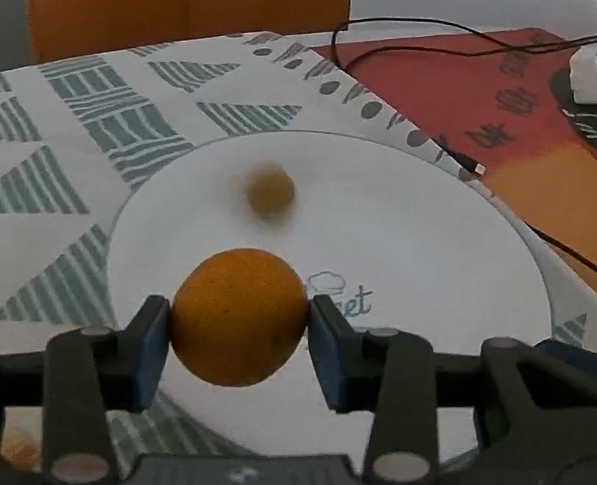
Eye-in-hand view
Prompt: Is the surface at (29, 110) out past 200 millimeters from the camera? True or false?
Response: true

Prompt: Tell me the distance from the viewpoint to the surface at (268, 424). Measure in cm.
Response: around 20.5 centimeters

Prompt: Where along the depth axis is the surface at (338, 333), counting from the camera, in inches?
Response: around 4.7 inches

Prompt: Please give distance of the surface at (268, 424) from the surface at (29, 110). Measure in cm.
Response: around 28.3 centimeters

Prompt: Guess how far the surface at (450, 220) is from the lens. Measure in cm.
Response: around 29.6 centimeters

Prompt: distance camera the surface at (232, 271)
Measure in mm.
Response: around 139 millimeters

